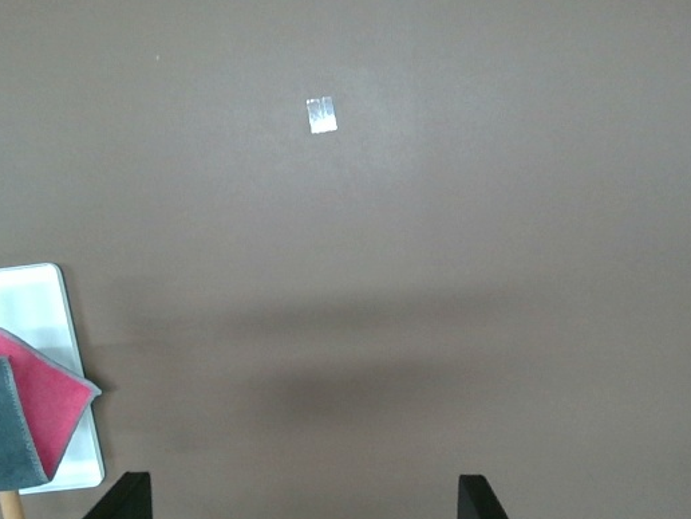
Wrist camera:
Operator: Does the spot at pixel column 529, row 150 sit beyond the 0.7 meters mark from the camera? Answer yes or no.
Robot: no
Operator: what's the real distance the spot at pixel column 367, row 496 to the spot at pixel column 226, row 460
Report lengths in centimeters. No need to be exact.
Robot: approx. 16 centimeters
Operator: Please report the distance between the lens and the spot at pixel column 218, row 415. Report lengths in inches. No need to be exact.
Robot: approx. 21 inches
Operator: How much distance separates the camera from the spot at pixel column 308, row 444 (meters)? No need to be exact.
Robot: approx. 0.54 meters
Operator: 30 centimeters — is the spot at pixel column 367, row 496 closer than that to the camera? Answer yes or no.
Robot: no
